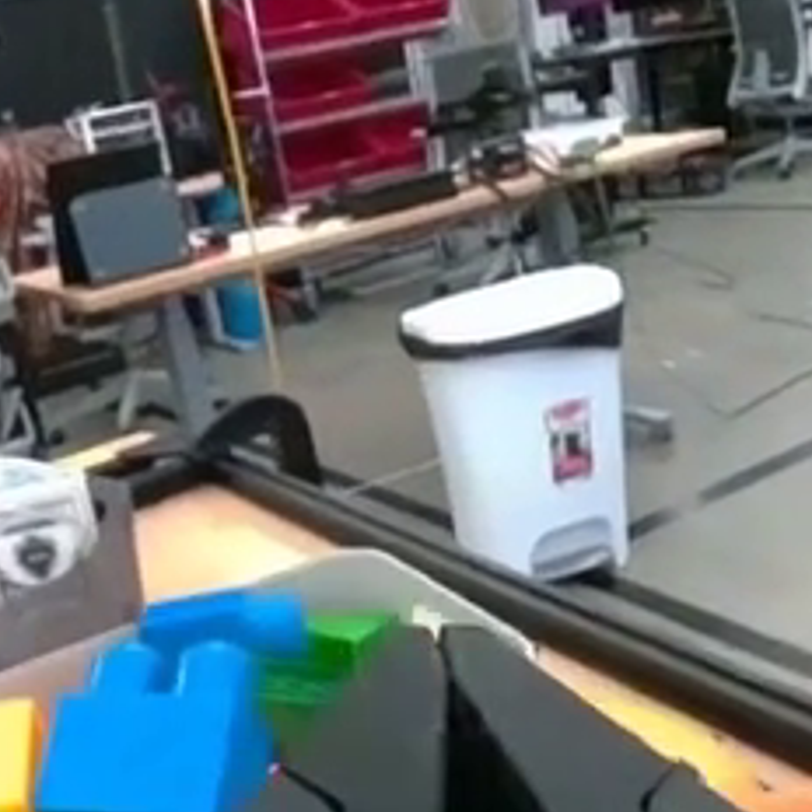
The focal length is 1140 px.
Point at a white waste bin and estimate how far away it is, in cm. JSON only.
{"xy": [537, 414], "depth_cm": 224.0}
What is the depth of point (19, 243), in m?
2.632
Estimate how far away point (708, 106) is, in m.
5.542
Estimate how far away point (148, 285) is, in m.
2.367
